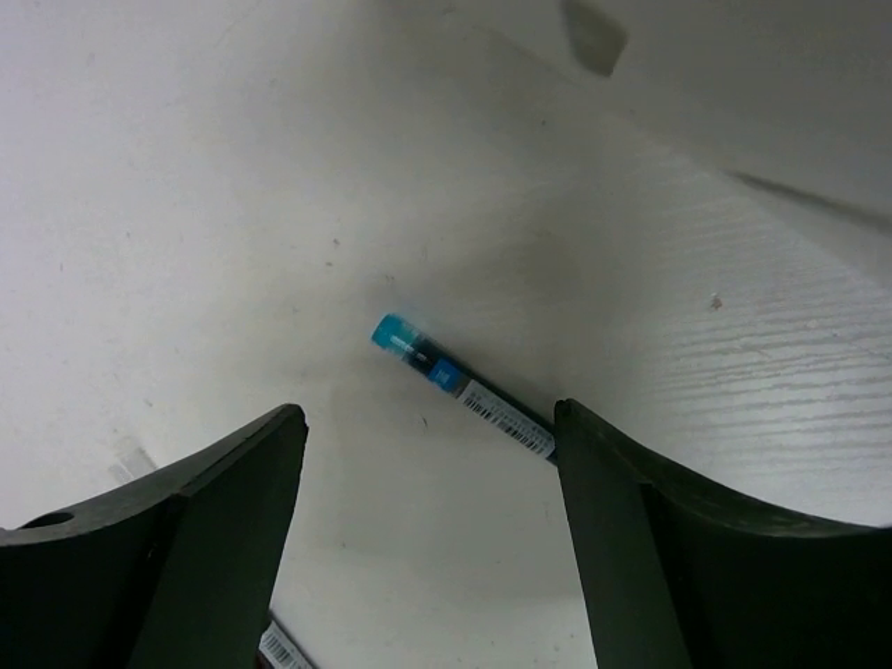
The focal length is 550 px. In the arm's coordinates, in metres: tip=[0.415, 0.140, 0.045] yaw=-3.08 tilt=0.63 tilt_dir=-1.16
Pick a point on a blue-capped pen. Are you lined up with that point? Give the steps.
Blue-capped pen: at (467, 393)
Going straight down, the gripper lands at: (442, 391)
Offset right in the image ≈ 0.009 m
Offset up in the image ≈ 0.003 m
Image right, in the arm's axes = (cos(yaw), sin(yaw)) = (cos(-3.08), sin(-3.08)) = (-0.998, -0.062)
Image up, in the arm's axes = (-sin(yaw), cos(yaw)) = (0.062, -0.998)
Move = offset right × image right + offset up × image up = 0.009 × (-0.998, -0.062) + 0.003 × (0.062, -0.998) = (-0.009, -0.004) m
Target = tip + move = (0.415, 0.140) + (-0.009, -0.004) = (0.406, 0.136) m
Distance to move = √((-0.009)² + (-0.004)²) = 0.010 m
Lined up (within 0.02 m)? 0.010 < 0.02, so yes
